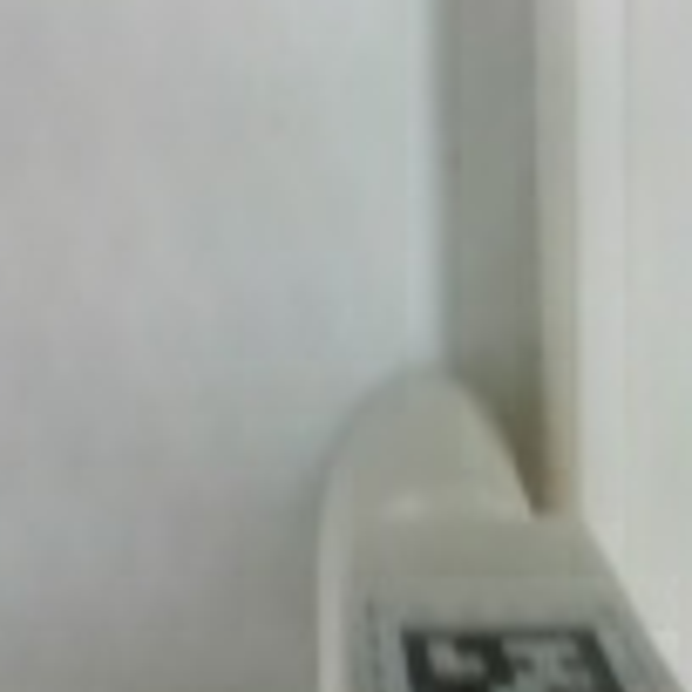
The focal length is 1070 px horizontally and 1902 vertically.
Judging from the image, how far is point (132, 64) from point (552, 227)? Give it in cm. 6.0
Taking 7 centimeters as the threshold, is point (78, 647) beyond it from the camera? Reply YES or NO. YES
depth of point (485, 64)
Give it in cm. 15.5
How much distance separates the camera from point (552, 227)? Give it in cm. 14.9
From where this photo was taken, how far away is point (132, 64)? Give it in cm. 15.2
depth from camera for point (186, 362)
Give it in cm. 16.0
